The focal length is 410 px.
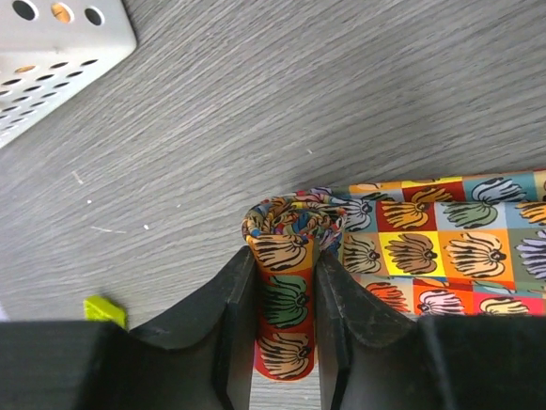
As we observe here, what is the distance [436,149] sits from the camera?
0.476ft

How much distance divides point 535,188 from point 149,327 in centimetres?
12.1

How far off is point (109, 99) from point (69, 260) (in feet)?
0.49

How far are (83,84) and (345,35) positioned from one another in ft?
0.51

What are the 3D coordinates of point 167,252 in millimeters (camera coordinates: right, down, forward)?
(-64, 29, 251)

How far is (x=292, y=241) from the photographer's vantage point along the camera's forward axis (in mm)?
125

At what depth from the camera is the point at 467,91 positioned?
134 mm

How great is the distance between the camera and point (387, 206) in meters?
0.15

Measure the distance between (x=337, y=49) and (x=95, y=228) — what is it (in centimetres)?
21.4

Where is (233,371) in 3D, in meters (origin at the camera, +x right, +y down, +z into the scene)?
(-0.008, 0.036, 0.088)

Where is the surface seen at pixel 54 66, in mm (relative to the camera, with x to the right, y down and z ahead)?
(-99, -63, 188)

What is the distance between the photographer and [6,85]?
0.604ft

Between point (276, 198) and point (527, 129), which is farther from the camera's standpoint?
point (276, 198)

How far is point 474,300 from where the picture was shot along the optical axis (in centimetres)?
14.5

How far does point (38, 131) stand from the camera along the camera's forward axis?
0.29 meters

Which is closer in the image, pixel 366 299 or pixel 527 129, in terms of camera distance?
pixel 366 299

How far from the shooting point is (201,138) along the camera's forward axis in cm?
20.7

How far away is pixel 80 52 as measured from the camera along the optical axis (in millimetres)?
183

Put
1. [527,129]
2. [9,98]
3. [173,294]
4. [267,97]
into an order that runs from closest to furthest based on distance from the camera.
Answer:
[527,129], [267,97], [9,98], [173,294]

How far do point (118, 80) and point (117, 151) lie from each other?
0.04m

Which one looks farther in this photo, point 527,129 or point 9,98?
point 9,98

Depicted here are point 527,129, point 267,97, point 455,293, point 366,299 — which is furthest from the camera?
point 267,97

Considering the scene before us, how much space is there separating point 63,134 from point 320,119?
19.0 centimetres
